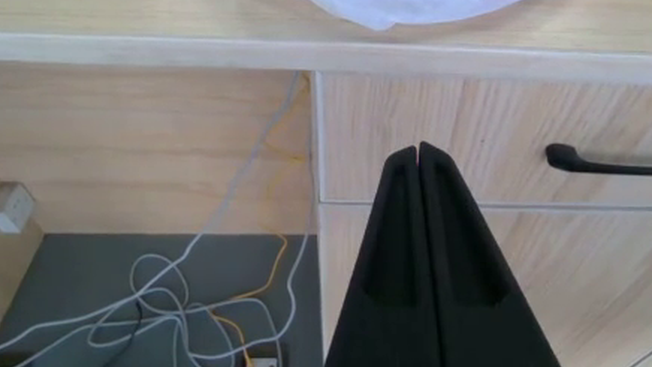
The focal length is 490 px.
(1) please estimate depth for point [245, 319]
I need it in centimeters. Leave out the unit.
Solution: 114.2
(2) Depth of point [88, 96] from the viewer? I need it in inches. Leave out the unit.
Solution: 37.2
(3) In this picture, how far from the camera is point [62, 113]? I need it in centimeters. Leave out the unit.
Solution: 98.2
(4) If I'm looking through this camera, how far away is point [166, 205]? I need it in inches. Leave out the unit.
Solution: 46.8
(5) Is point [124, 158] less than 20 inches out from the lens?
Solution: no
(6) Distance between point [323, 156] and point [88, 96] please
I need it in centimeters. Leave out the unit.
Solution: 74.4
